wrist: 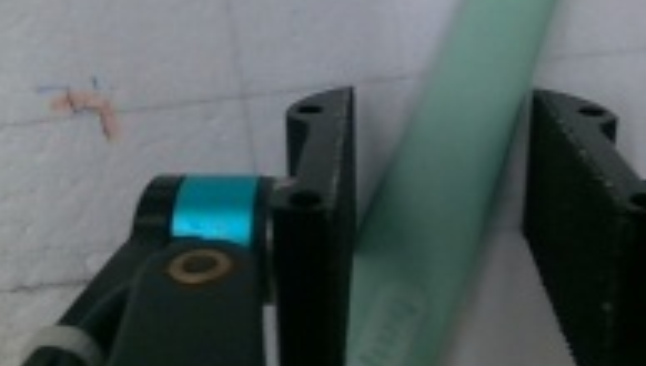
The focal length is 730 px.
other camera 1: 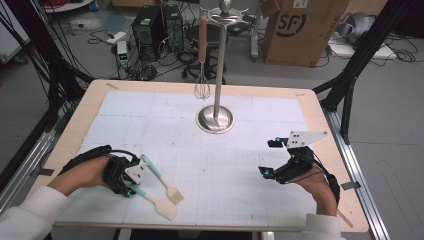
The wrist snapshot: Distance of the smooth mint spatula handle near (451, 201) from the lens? 106 mm
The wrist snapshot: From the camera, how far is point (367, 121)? 108 mm
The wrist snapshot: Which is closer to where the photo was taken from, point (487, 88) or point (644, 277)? point (644, 277)
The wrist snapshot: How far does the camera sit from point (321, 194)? 72 mm
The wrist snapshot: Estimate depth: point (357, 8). 104 mm
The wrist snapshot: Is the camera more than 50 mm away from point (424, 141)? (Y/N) Y
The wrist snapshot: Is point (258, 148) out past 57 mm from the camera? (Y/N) Y
